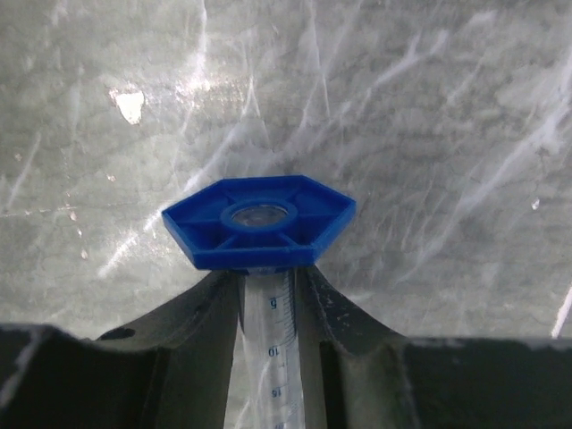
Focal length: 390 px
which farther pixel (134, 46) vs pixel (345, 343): pixel (134, 46)
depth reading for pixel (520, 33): 12.4 cm
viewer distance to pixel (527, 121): 13.4 cm
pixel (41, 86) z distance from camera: 12.8 cm
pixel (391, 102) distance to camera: 13.1 cm
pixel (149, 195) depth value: 14.2 cm
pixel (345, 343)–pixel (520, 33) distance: 11.8 cm
